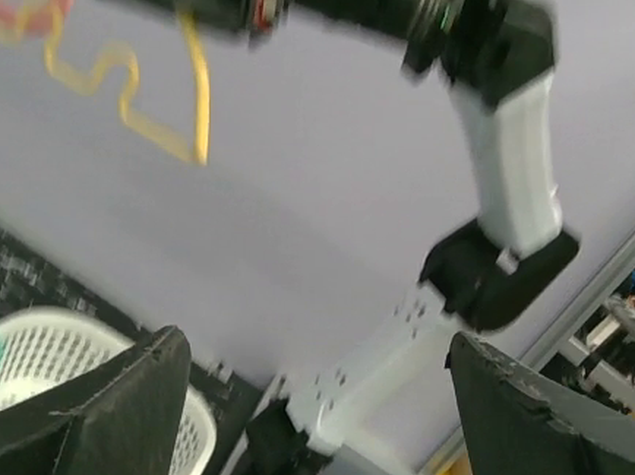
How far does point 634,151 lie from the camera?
764 millimetres

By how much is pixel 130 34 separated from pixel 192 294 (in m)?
0.404

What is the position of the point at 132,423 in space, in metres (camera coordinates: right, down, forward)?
(-0.034, 0.034, 0.103)

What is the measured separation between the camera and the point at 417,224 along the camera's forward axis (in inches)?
33.08

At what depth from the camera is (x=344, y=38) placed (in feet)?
2.632

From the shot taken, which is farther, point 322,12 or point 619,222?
point 619,222

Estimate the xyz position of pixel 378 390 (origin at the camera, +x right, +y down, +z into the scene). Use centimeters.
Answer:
(6.1, 15.4, 56.2)

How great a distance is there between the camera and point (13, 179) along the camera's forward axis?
938 millimetres

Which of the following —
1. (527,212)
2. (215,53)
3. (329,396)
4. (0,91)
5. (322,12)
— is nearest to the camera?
(322,12)

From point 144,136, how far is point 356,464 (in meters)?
0.595

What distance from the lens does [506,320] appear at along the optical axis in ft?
1.773

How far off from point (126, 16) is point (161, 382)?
84.6 cm

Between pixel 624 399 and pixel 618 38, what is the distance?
0.542 m

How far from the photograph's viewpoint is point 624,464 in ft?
0.214

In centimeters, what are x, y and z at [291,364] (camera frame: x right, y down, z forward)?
(-4.2, 20.9, 92.6)

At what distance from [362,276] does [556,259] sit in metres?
0.385

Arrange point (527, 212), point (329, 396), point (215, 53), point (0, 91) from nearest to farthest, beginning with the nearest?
point (527, 212)
point (329, 396)
point (215, 53)
point (0, 91)

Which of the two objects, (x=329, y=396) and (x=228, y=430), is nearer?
(x=329, y=396)

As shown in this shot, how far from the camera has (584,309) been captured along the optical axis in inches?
31.57

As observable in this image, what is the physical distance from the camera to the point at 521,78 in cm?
39.2

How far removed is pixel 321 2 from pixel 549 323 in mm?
657

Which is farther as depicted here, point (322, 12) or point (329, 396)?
point (329, 396)

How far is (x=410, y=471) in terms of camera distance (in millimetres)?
899
